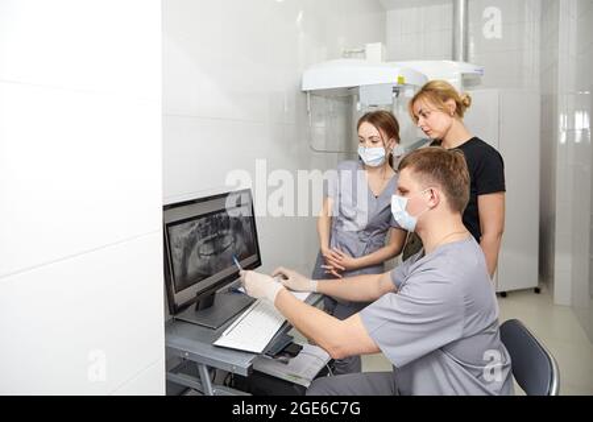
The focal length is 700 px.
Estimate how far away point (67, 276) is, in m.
1.541
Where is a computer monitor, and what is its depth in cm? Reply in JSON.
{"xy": [208, 255], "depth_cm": 218.3}
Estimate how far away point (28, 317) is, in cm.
147.3
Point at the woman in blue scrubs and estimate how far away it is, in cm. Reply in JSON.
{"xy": [360, 216], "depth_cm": 265.0}
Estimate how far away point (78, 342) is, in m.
1.576
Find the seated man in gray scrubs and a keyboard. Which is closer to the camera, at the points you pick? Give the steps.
Seated man in gray scrubs: pixel (410, 298), depth ≈ 179.7 cm
Keyboard: pixel (254, 327), depth ≈ 208.8 cm
Compare the depths: 179.7 < 208.8
Closer to the camera: seated man in gray scrubs
